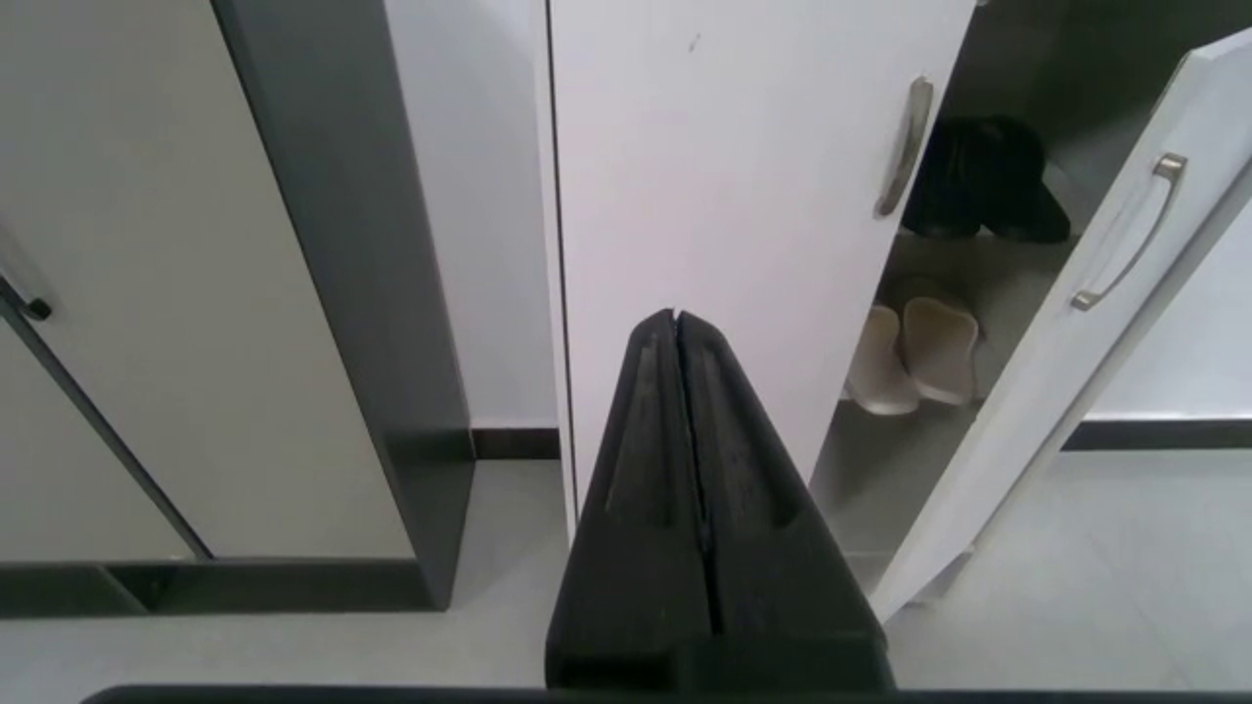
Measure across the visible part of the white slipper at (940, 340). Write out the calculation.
Physical size ≈ 8.8 cm
Edges: (903, 347), (976, 334)
Size in pixels = √((976 - 903)² + (347 - 334)²) = 74 px
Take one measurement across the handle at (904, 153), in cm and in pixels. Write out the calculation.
Physical size ≈ 8.8 cm
Edges: (887, 214), (926, 79)
Size in pixels = √((926 - 887)² + (214 - 79)²) = 141 px
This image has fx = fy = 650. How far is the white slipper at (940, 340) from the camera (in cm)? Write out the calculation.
Depth = focal length · physical size / size in pixels = 650 · 8.8 / 74 = 77.3 cm
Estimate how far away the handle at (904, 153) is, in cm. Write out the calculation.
Depth = focal length · physical size / size in pixels = 650 · 8.8 / 141 = 40.6 cm
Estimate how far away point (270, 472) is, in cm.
65.2
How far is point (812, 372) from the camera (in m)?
0.561
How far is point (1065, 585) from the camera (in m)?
0.917
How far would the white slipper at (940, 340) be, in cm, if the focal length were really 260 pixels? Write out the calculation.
Depth = focal length · physical size / size in pixels = 260 · 8.8 / 74 = 30.9 cm
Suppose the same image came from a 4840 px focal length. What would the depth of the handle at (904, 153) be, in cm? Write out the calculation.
Depth = focal length · physical size / size in pixels = 4840 · 8.8 / 141 = 302.1 cm
